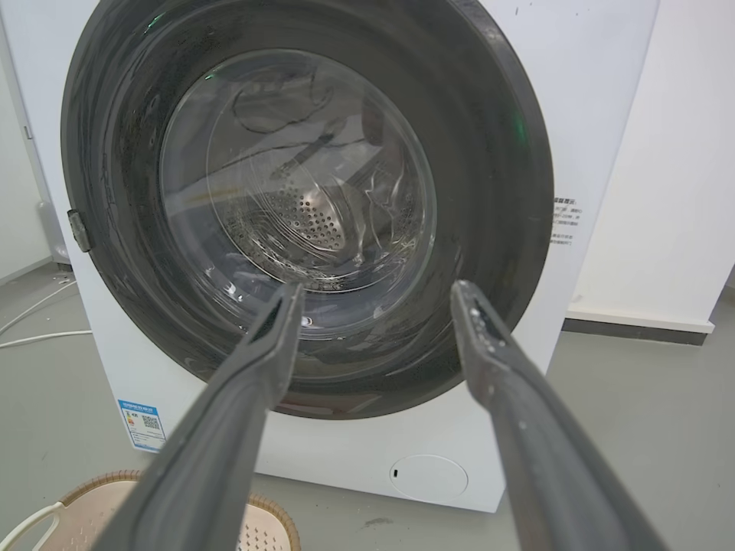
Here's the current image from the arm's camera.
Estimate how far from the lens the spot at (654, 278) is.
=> Approx. 976 mm.
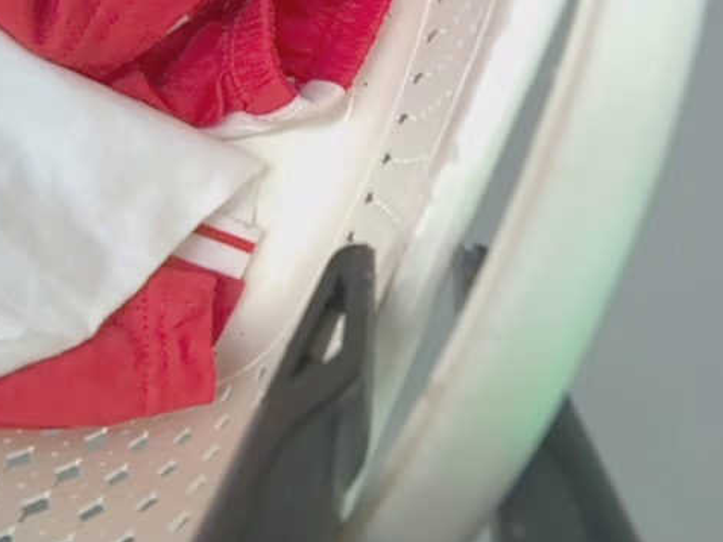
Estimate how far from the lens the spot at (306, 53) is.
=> Approx. 230 mm.
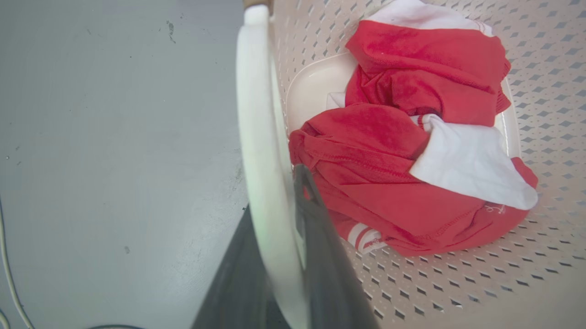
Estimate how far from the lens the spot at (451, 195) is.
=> Approx. 209 mm.
